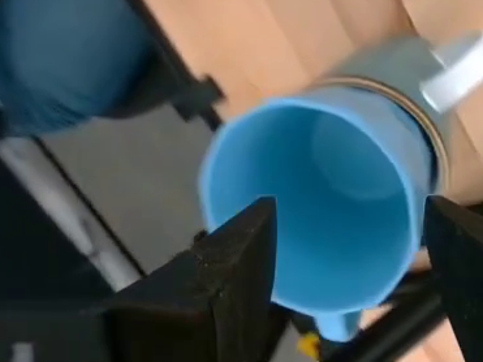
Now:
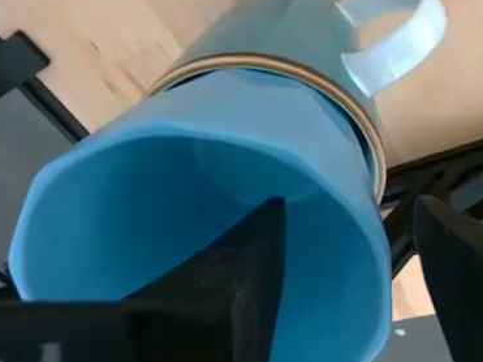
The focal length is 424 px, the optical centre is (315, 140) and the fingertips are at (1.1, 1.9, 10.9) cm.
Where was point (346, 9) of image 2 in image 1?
[439, 55]
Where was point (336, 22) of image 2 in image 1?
[424, 62]
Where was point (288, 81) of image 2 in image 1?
[376, 94]
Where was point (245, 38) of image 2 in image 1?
[351, 65]
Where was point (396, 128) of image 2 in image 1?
out of view
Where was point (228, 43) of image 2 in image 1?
[339, 68]
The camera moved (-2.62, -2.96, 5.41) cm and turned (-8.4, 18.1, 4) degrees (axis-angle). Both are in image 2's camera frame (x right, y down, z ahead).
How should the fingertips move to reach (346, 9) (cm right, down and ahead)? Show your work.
Match in image 1: (439, 55)
Lens distortion: small
Without the rotation = (439, 55) rotated by (8.4, -18.1, -4) degrees = (295, -12)
Shift in x = 295 − 346 = -51 px
Pixels from centre = 295 − 315 = -20 px
Depth = (focal length × move right − pixels from centre × move ahead) / shift = (424 × (-2.62) − (-20) × 5.41) / (-51) = (-1110.88 − (-108.2)) / (-51) = -1002.68 / (-51) = 19.7 cm
Right of the camera = (x − centre x) × depth / focal length = (346 − 315) × 19.7 / 424 = 1.4 cm
Down from the camera = (y − centre y) × depth / focal length = (9 − 140) × 19.7 / 424 = -6.1 cm
Offset = (right, down, depth) − fingertips = (1.4, -6.1, 19.7) − (1.1, 1.9, 10.9) = (0.3, -8.0, 8.8) cm
Would the fingertips close on that exact spot? no
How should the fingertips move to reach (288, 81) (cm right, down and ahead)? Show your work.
Match in image 1: (376, 94)
Lens distortion: small
Without the rotation = (376, 94) rotated by (8.4, -18.1, -4) degrees = (235, 29)
Shift in x = 235 − 288 = -53 px
Pixels from centre = 235 − 315 = -80 px
Depth = (focal length × move right − pixels from centre × move ahead) / shift = (424 × (-2.62) − (-80) × 5.41) / (-53) = (-1110.88 − (-432.8)) / (-53) = -678.08 / (-53) = 12.8 cm
Right of the camera = (x − centre x) × depth / focal length = (288 − 315) × 12.8 / 424 = -0.8 cm
Down from the camera = (y − centre y) × depth / focal length = (81 − 140) × 12.8 / 424 = -1.8 cm
Offset = (right, down, depth) − fingertips = (-0.8, -1.8, 12.8) − (1.1, 1.9, 10.9) = (-1.9, -3.7, 1.9) cm
Would the fingertips close on that exact spot? no
